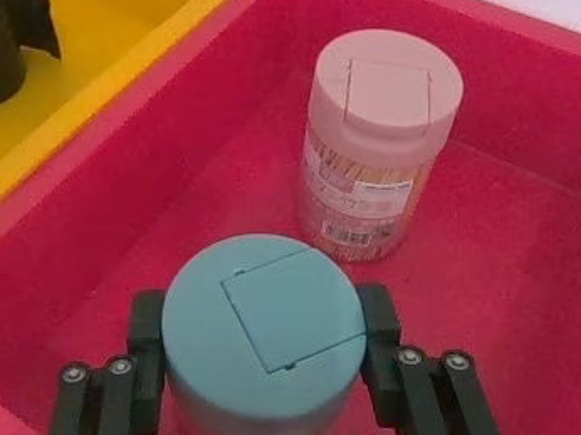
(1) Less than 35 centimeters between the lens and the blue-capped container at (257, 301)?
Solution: Yes.
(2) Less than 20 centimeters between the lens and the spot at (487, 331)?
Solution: No.
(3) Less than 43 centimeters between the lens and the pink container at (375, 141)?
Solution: Yes.
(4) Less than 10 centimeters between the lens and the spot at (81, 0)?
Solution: No.
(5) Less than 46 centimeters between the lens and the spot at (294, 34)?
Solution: Yes.
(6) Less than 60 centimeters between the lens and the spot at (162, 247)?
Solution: Yes.
